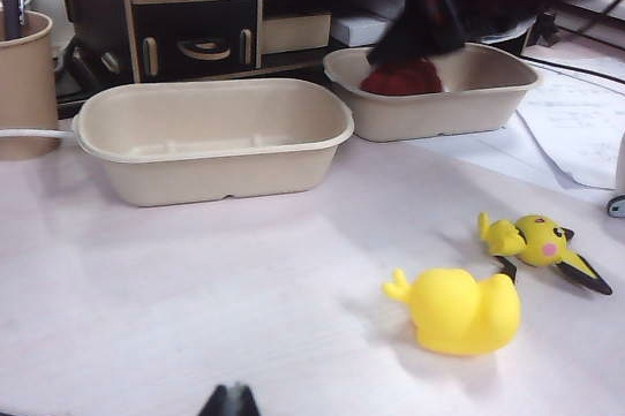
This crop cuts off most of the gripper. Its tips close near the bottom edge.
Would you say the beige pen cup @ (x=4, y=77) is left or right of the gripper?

Pretty sure it's left.

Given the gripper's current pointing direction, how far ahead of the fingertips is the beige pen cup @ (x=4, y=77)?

That'd be 274 mm.

